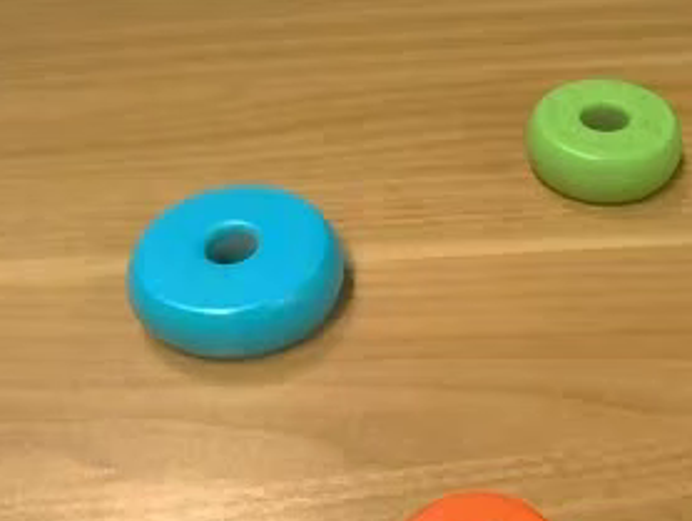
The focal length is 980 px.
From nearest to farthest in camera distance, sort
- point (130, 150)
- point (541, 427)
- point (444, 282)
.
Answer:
1. point (541, 427)
2. point (444, 282)
3. point (130, 150)

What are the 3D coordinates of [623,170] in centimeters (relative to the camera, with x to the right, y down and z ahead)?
(9.0, -2.9, 30.9)

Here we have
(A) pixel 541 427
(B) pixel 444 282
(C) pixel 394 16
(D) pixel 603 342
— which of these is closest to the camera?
(A) pixel 541 427

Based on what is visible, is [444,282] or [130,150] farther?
[130,150]

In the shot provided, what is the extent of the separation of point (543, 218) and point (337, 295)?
0.078 m

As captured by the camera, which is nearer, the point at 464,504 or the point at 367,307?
the point at 464,504

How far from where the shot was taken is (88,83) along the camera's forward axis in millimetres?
400

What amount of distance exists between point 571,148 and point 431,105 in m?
0.073

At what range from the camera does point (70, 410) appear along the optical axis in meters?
0.276

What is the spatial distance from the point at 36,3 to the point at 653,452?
1.120ft

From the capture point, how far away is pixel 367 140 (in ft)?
1.173

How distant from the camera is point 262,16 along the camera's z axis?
43.0 cm

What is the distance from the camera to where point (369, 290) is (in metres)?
0.301

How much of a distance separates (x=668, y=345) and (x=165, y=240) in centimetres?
15.0

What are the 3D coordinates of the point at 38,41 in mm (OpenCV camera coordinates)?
(-128, -92, 428)

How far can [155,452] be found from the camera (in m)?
0.262

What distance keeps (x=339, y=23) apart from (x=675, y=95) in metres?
0.146

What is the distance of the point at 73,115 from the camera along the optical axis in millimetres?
384

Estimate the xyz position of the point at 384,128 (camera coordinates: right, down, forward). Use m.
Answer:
(0.015, -0.049, 0.363)

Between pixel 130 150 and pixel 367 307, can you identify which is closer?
pixel 367 307

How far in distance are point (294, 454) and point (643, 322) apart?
10.9 cm

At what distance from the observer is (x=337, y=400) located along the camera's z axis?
0.269m

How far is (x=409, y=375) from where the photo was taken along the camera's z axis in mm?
274
